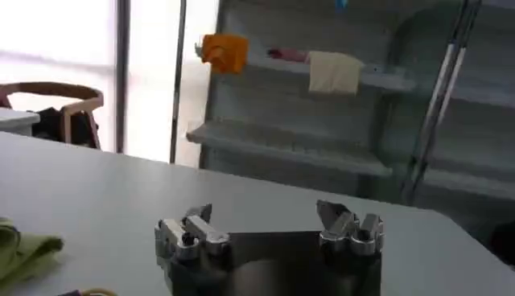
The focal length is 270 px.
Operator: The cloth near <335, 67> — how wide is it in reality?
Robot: 196 mm.
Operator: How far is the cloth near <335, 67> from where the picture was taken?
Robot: 1053 mm.
